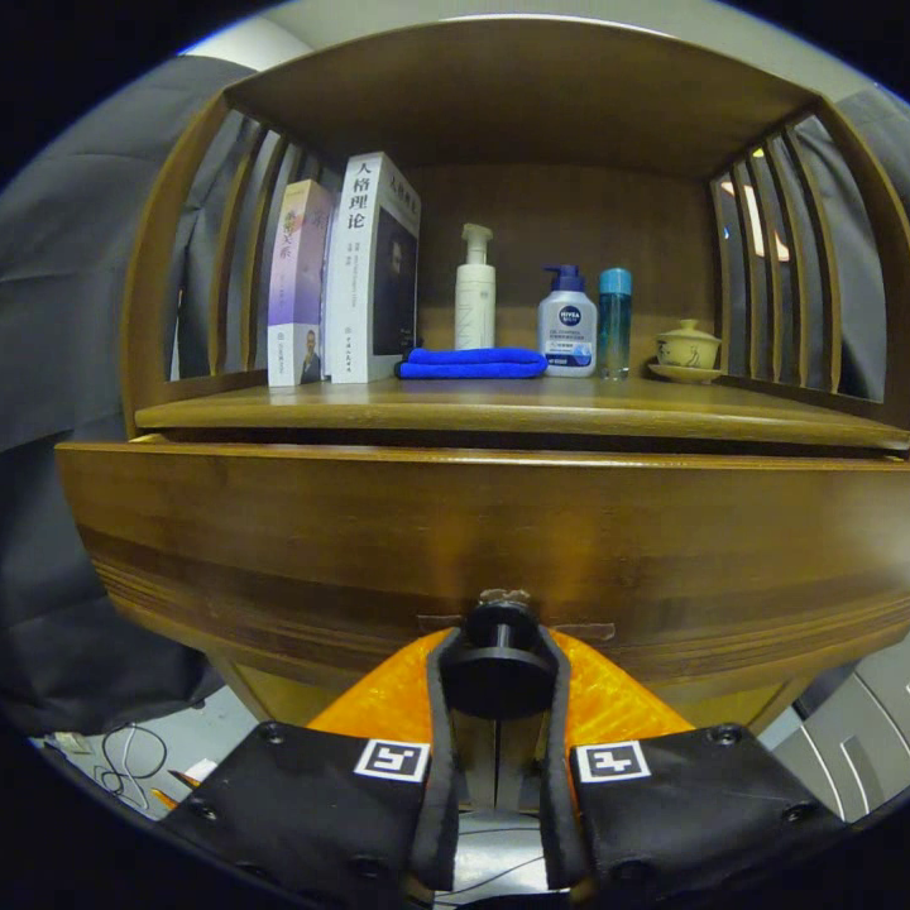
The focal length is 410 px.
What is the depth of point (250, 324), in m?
0.33
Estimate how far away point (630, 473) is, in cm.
12.3
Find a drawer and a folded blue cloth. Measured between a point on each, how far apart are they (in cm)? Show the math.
Drawer: at (513, 530), depth ≈ 13.0 cm
Folded blue cloth: at (472, 369), depth ≈ 36.4 cm
Difference in the image plane ≈ 13.2 cm
Depth difference = 36.4 - 13.0 = 23.4 cm
Total distance = √(difference in the image plane² + depth difference²) = √(13.2² + 23.4²) = 26.9 cm
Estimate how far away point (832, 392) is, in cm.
27.1
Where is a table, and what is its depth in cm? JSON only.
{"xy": [501, 411], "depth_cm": 18.7}
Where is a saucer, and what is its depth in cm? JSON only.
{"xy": [686, 374], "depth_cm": 41.8}
